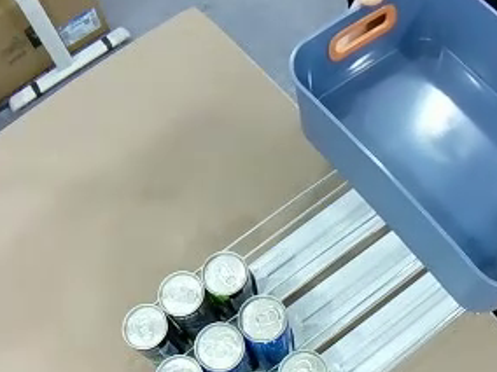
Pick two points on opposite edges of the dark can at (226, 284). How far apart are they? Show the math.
Physical span: about 5.1 cm
Edges: (208, 293), (251, 272)
Span in pixels = sqrt((251 - 208)^2 + (293 - 272)^2) = 48 px
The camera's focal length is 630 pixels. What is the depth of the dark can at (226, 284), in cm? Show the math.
Distance from the camera = focal length * physical span / span in pixels = 630 * 5.1 / 48 = 66.9 cm
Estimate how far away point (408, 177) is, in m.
0.586
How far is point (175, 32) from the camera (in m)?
0.972
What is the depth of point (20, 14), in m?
1.803
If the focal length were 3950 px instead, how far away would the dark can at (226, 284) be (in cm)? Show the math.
Distance from the camera = focal length * physical span / span in pixels = 3950 * 5.1 / 48 = 419.7 cm
